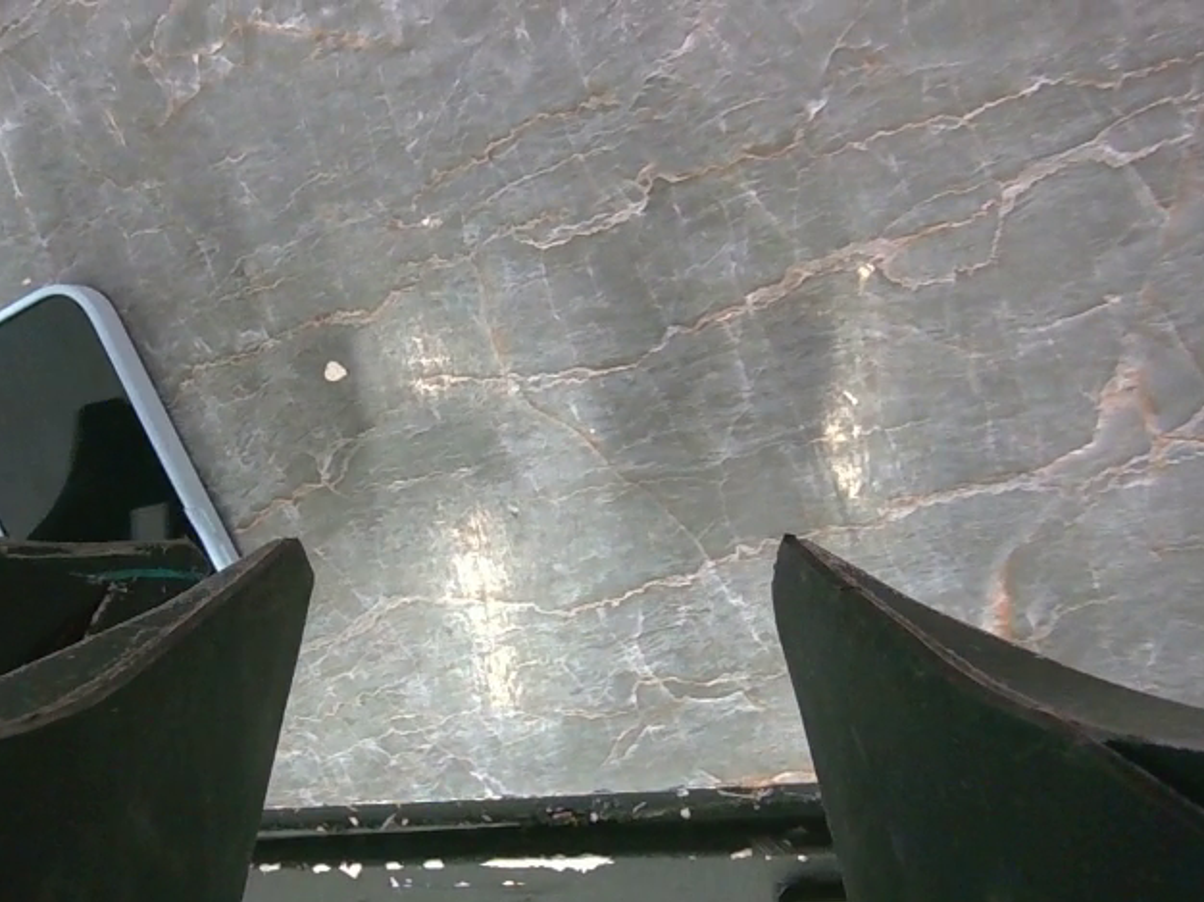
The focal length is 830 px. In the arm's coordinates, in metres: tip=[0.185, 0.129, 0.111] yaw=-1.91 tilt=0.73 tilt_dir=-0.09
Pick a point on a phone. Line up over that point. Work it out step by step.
Phone: at (35, 385)
Where the gripper would land: (617, 460)
Error right in the image ≈ -0.192 m
Error up in the image ≈ 0.021 m
Image right, in the arm's axes = (cos(yaw), sin(yaw)) = (cos(-1.91), sin(-1.91)) = (-0.333, -0.943)
Image up, in the arm's axes = (-sin(yaw), cos(yaw)) = (0.943, -0.333)
Move = error right × image right + error up × image up = -0.192 × (-0.333, -0.943) + 0.021 × (0.943, -0.333) = (0.084, 0.174) m
New position = tip + move = (0.185, 0.129) + (0.084, 0.174) = (0.269, 0.303) m
Length of the move = √(0.084² + 0.174²) = 0.193 m
Lined up before the move (within 0.02 m)? 0.193 ≥ 0.02, so no
